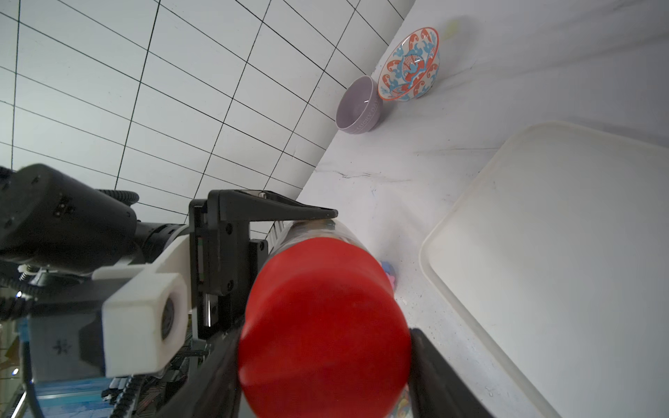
Between the surface at (241, 396) and the surface at (428, 21), the lens is nearest to the surface at (241, 396).
Measured in 3D, the distance from the surface at (518, 371) to the surface at (274, 404) is 273mm.
The surface at (274, 404) is at a depth of 78mm.
The range from the camera to the surface at (51, 30) is 408mm.
Checking the surface at (518, 371) against the surface at (295, 121), the farther from the camera turns out to be the surface at (295, 121).
By my estimate, the surface at (378, 228) is 431mm from the camera.
The Euclidean distance from the surface at (295, 121) to the surface at (378, 228) measures 372mm.
